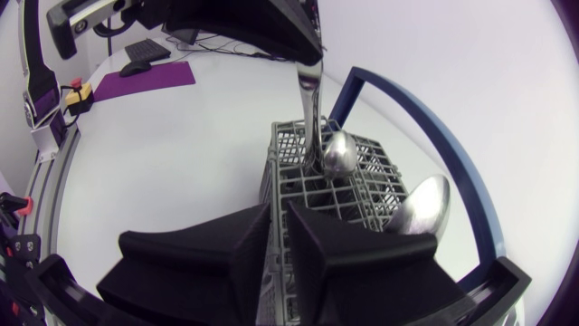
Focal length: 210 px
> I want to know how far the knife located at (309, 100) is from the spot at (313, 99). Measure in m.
0.003 metres
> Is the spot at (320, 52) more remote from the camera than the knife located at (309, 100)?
no
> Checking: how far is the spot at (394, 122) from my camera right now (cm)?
62.7 centimetres
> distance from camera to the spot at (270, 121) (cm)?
46.7 centimetres
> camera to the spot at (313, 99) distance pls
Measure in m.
0.117 metres
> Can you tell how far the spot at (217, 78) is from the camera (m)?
0.604 metres
